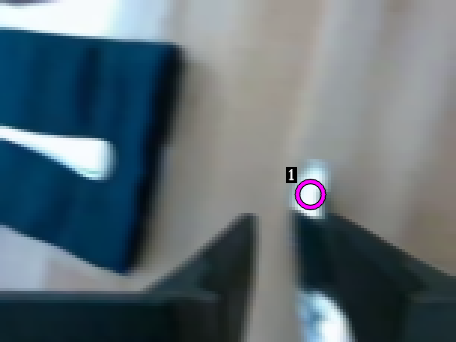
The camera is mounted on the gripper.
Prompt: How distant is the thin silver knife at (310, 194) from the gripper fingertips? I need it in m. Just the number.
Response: 0.038

